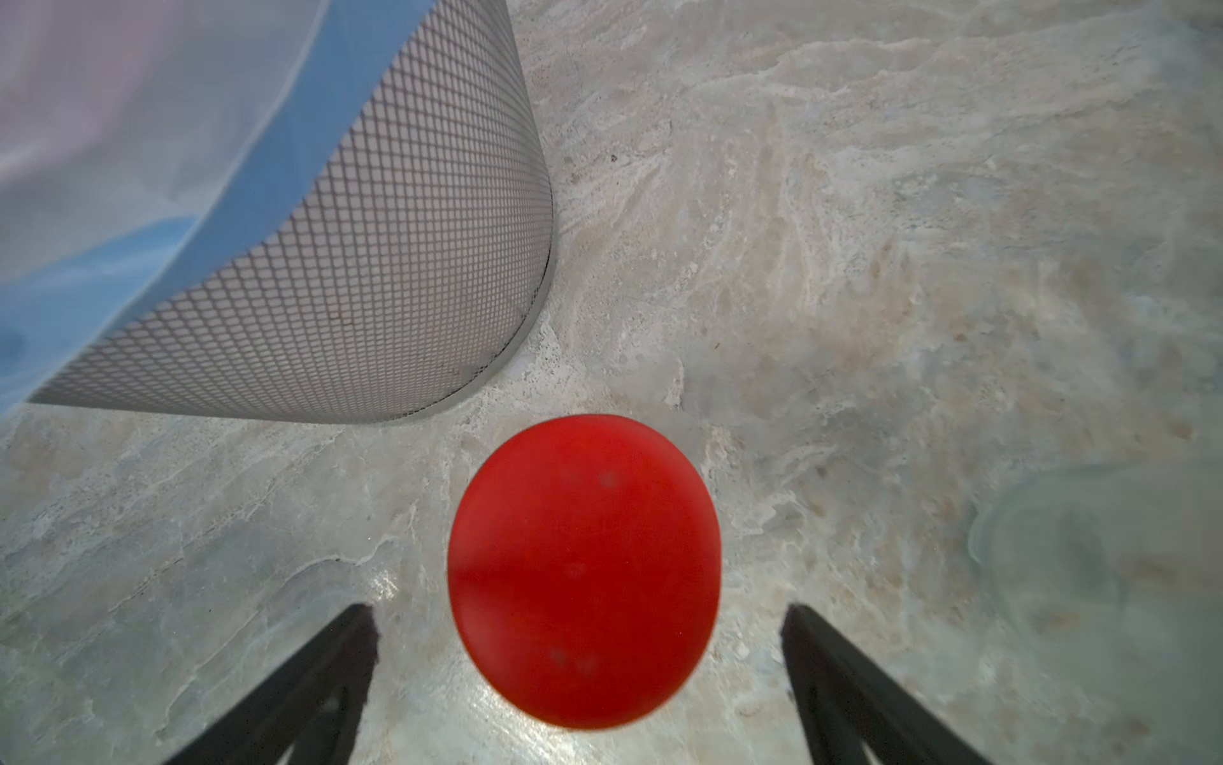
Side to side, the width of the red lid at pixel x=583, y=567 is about 6.4 centimetres.
